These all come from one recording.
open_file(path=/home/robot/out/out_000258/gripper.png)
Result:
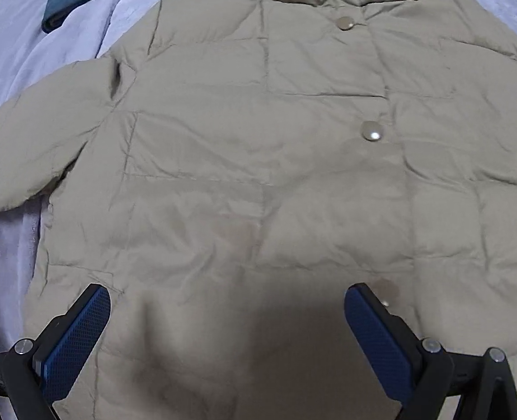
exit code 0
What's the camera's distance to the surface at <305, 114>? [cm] Around 17.8 centimeters.
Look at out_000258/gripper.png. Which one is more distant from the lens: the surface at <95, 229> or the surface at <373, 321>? The surface at <95, 229> is the farther one.
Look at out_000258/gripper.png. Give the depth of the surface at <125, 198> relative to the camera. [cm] Roughly 17.5 centimeters.
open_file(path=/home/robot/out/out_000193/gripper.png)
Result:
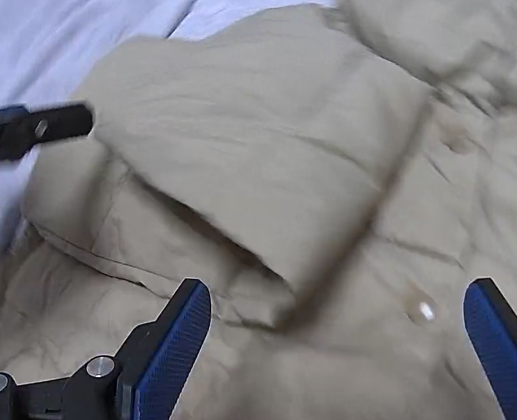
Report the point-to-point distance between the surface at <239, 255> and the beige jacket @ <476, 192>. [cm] Just about 13.1 centimeters.
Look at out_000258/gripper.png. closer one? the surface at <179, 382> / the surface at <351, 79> The surface at <179, 382>, it seems.
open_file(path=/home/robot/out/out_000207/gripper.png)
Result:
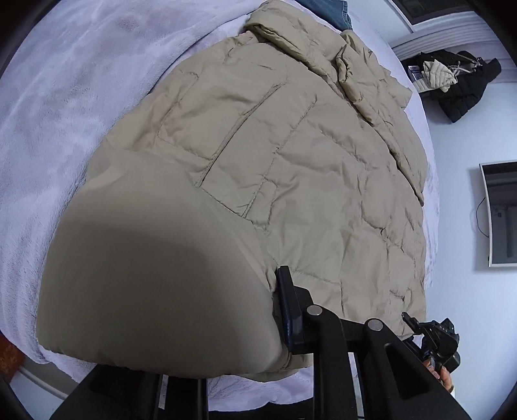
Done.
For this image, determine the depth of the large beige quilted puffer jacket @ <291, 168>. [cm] It's 14.9 centimeters away.
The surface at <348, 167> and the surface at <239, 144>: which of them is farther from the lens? The surface at <348, 167> is further away.
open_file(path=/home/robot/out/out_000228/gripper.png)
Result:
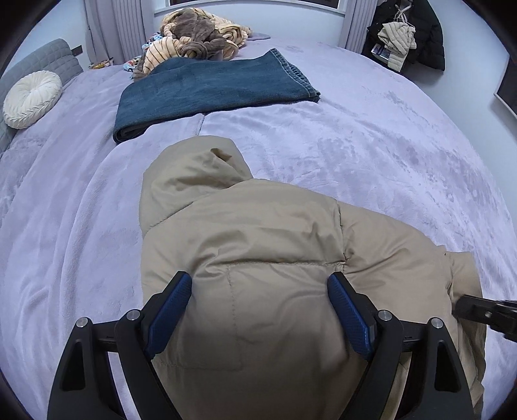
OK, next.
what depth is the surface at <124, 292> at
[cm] Roughly 15.6 centimeters from the viewpoint.
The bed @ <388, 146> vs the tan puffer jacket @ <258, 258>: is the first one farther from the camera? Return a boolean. true
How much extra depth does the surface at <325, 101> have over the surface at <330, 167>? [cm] I'd say 11.4 centimeters.
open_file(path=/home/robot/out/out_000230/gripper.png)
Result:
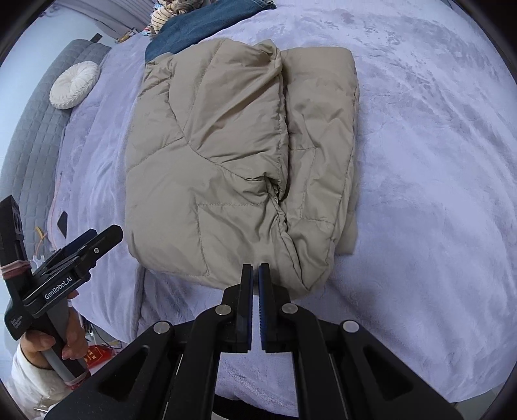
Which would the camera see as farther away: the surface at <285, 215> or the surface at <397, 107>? Farther: the surface at <397, 107>
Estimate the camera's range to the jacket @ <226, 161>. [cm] The camera is 14.0 centimeters from the jacket @ <226, 161>.
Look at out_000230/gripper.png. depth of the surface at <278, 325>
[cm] Roughly 7.2 centimeters.
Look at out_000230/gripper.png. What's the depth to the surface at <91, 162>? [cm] Depth: 45.8 centimeters.
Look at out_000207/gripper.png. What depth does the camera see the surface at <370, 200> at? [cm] Looks like 19.4 centimeters.
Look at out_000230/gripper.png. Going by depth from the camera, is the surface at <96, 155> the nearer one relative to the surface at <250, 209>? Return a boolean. false
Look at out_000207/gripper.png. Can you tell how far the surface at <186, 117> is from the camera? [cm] Roughly 11.2 centimeters.
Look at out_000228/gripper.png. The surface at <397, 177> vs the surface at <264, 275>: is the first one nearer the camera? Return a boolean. false
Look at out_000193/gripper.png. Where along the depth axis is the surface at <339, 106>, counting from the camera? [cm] It's roughly 21.7 centimeters from the lens.
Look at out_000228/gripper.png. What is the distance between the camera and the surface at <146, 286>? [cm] The depth is 10.8 centimeters.
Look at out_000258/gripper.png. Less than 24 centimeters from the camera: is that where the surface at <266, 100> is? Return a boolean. true
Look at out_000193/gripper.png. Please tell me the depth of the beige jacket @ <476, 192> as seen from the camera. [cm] The beige jacket @ <476, 192> sits about 19.4 centimeters away.
